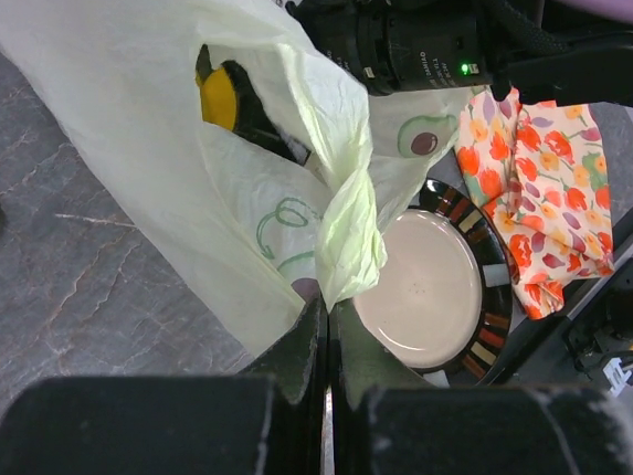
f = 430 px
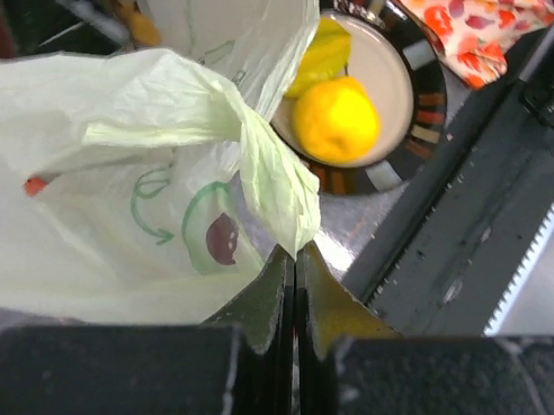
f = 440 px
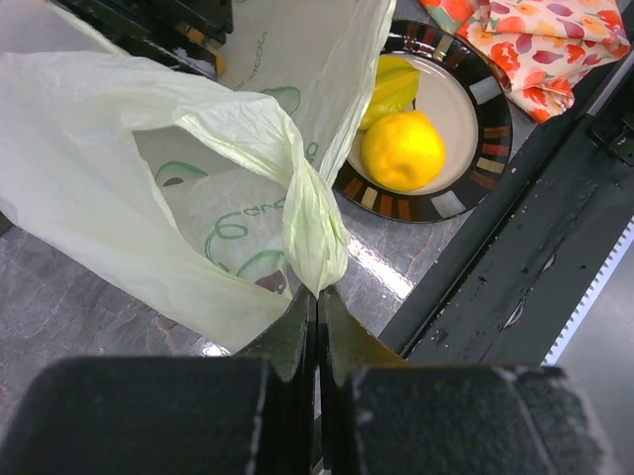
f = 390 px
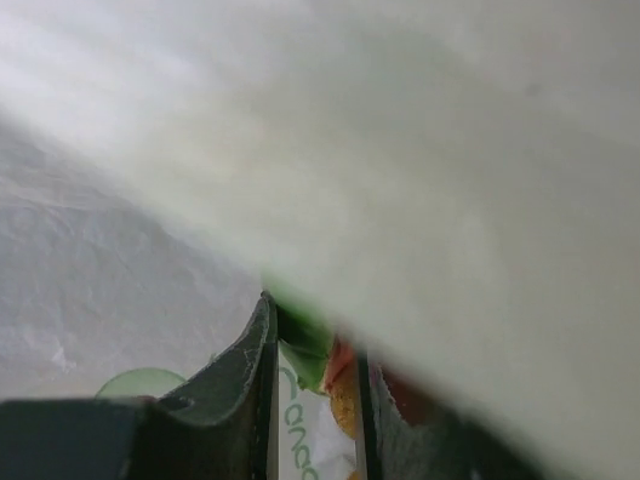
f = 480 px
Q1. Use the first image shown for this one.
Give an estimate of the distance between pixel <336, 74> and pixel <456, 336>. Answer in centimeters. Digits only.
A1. 37.0

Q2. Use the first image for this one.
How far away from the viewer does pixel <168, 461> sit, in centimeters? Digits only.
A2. 3.0

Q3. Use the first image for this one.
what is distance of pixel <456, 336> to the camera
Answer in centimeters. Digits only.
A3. 43.8

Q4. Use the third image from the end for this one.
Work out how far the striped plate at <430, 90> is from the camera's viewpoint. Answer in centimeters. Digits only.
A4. 43.5

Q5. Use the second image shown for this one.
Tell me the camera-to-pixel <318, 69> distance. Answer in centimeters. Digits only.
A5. 38.0

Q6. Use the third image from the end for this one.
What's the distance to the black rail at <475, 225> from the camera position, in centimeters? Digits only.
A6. 44.7

